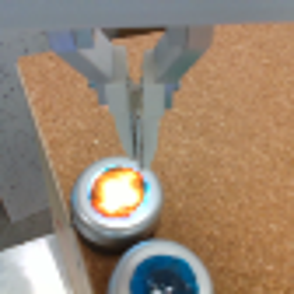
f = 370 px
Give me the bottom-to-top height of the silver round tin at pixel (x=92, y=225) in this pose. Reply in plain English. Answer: Its top is 0.040 m up.
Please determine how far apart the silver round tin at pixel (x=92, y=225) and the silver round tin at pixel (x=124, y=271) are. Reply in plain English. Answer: approx 0.040 m
